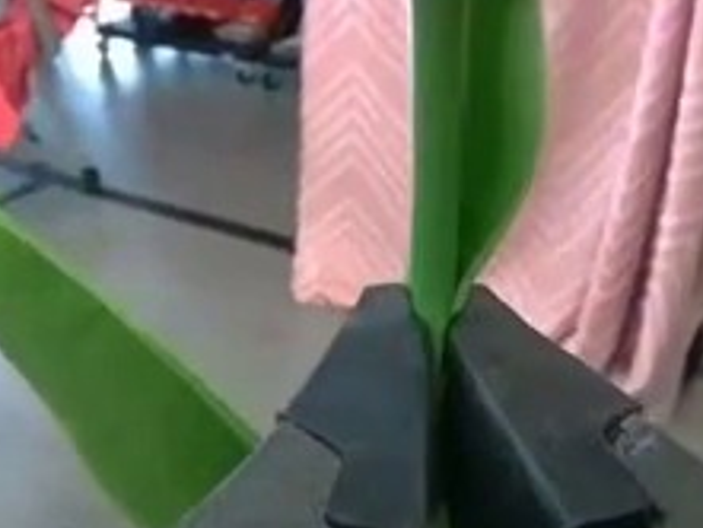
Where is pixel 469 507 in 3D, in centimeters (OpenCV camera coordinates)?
(1.0, 2.1, 9.0)

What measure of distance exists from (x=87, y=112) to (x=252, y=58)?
66.5 centimetres

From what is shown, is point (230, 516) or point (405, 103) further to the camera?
point (405, 103)

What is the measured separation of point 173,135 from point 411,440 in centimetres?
369.9

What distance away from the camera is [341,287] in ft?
8.790

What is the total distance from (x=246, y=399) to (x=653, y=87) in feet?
3.586

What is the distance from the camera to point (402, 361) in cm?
8.6

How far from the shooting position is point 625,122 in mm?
2005

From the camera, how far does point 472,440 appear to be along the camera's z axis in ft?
0.283

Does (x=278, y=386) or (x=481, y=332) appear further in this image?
(x=278, y=386)

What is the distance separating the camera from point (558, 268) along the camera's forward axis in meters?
2.254

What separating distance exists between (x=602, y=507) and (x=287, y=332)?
2507 millimetres

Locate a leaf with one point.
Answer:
(93,370)

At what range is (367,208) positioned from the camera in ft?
8.516

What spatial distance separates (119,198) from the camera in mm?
3260

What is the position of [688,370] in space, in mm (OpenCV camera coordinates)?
(711, 221, 2210)

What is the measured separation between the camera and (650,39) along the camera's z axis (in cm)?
188.4
